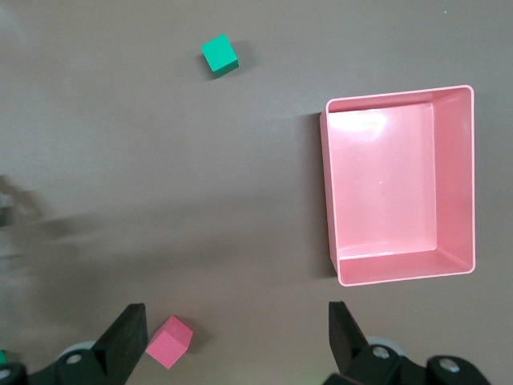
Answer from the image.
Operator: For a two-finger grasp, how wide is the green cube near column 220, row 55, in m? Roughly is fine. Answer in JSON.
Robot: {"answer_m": 0.05}
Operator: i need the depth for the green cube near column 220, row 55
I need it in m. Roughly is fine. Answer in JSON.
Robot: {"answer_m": 0.54}
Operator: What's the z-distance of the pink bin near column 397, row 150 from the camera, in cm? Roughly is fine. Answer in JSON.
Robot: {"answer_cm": 61}
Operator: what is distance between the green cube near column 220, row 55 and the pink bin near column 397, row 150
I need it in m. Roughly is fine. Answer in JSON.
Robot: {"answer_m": 0.38}
